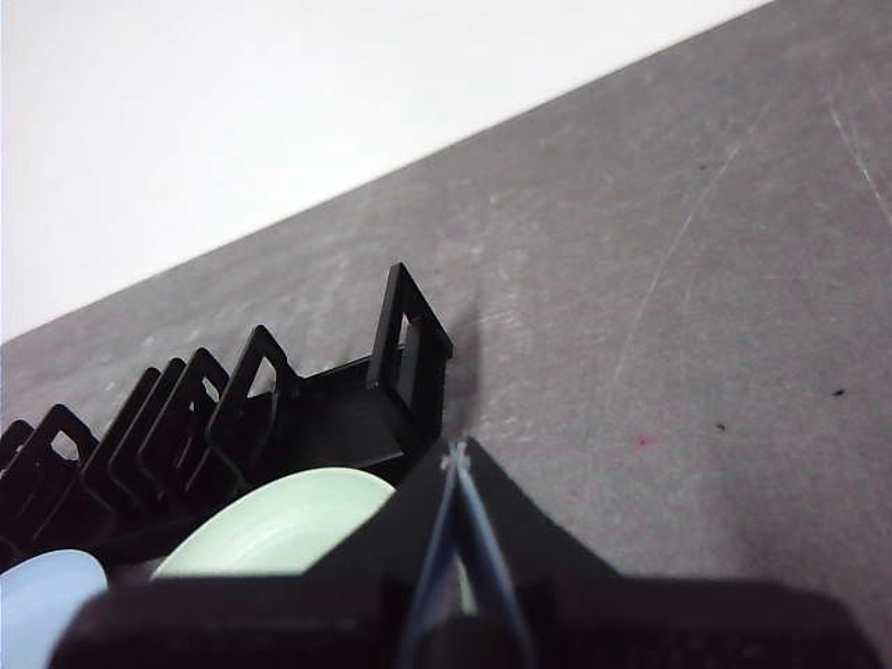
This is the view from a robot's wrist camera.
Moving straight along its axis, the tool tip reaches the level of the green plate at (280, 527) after 15 centimetres.
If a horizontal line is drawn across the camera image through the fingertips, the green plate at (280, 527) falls below it.
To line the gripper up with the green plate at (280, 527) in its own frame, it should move 9 centimetres to the left and 14 centimetres down.
